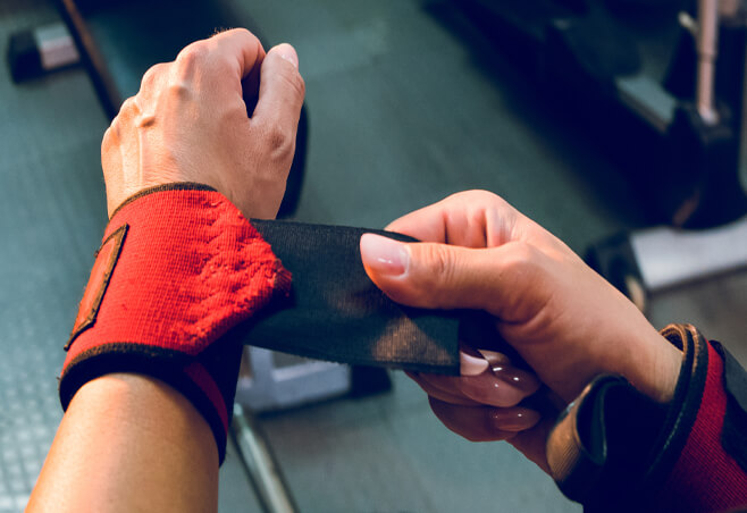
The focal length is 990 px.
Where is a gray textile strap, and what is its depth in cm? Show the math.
Pixel: (346, 308)
Endpoints: (251, 221), (458, 369)
Span in pixels = √((458 − 251)² + (369 − 221)²) = 254 px
Physical span ≈ 9.3 cm
Depth = focal length × physical span / span in pixels = 990 × 9.3 / 254 = 36.2 cm
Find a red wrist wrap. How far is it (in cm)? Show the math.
Pixel: (174, 297)
Endpoints: (65, 409), (219, 193)
Span in pixels = √((219 − 65)² + (409 − 193)²) = 265 px
Physical span ≈ 9.3 cm
Depth = focal length × physical span / span in pixels = 990 × 9.3 / 265 = 34.7 cm
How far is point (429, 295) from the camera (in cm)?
35.9
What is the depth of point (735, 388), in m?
0.355
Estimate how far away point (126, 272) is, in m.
0.346
